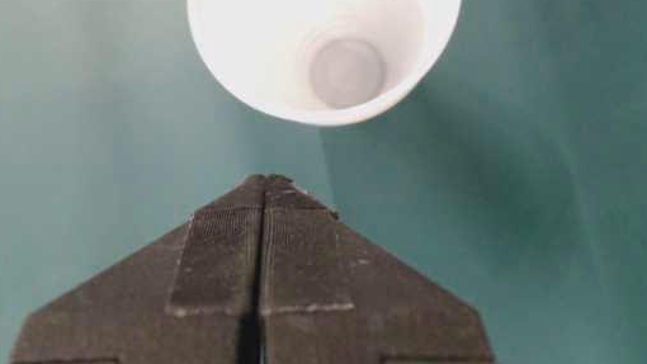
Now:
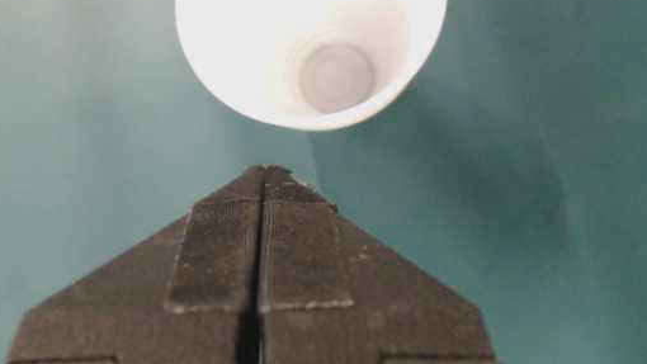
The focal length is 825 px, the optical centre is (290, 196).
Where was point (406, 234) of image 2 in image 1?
[415, 231]
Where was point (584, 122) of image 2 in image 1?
[596, 121]
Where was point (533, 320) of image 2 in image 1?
[542, 320]
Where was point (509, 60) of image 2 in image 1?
[522, 57]
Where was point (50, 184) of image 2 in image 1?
[57, 176]
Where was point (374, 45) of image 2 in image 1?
[386, 40]
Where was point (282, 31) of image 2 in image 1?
[293, 25]
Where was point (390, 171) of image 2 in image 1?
[400, 168]
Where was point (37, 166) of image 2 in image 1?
[44, 158]
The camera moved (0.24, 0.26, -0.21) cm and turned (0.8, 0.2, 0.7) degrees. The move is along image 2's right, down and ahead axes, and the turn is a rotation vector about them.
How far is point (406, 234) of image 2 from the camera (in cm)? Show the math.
In image 1: (415, 231)
Lens distortion: small
With the camera's turn undone = (415, 231) rotated by (-0.8, -0.2, -0.7) degrees = (413, 241)
Shift in x = 413 - 406 = 7 px, too small to triangulate
Estimated depth: about 29.6 cm
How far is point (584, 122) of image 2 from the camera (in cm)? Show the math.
In image 1: (596, 121)
Lens distortion: small
With the camera's turn undone = (596, 121) rotated by (-0.8, -0.2, -0.7) degrees = (591, 129)
Shift in x = 591 - 584 = 7 px, too small to triangulate
Estimated depth: about 29.3 cm
